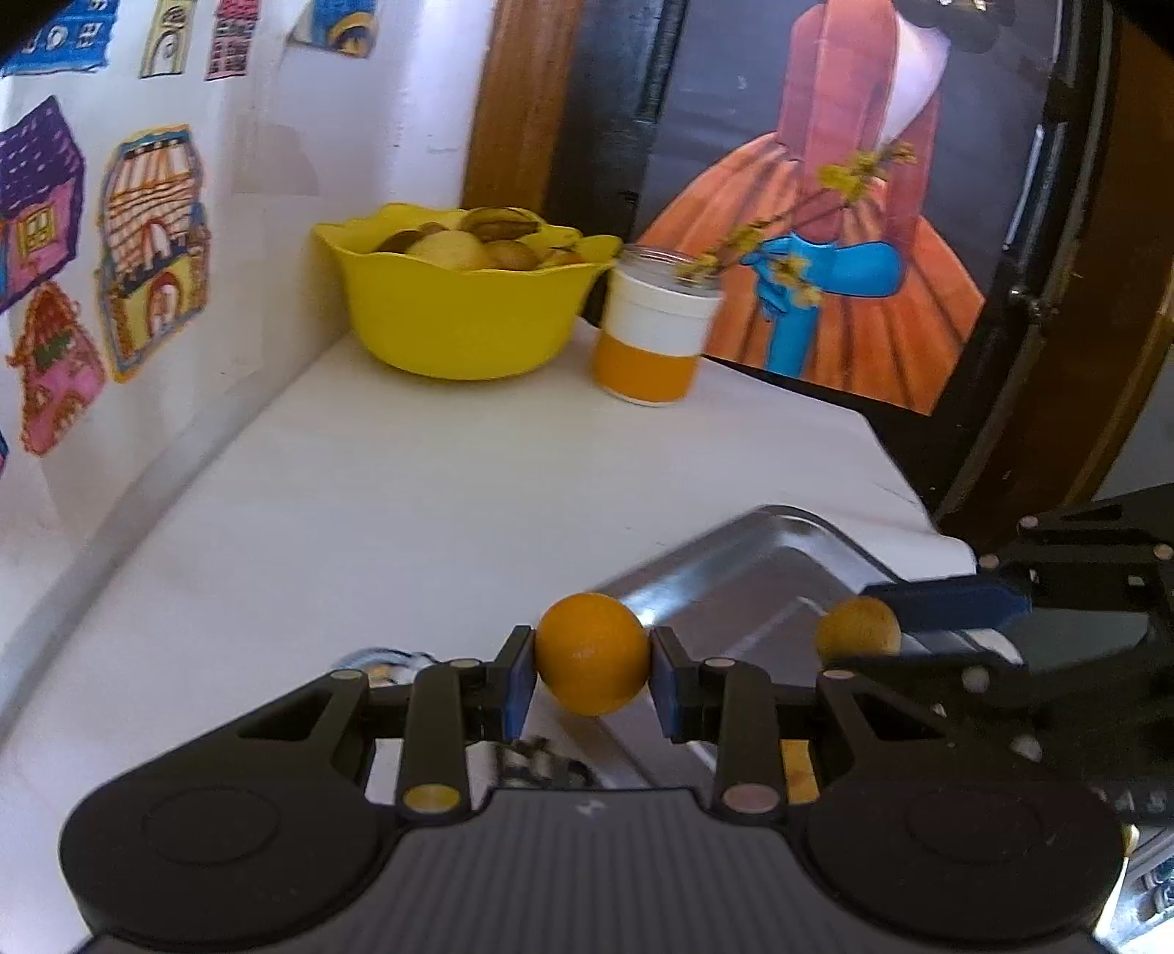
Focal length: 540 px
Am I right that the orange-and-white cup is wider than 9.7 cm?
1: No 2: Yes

1

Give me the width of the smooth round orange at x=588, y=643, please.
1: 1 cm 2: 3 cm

2

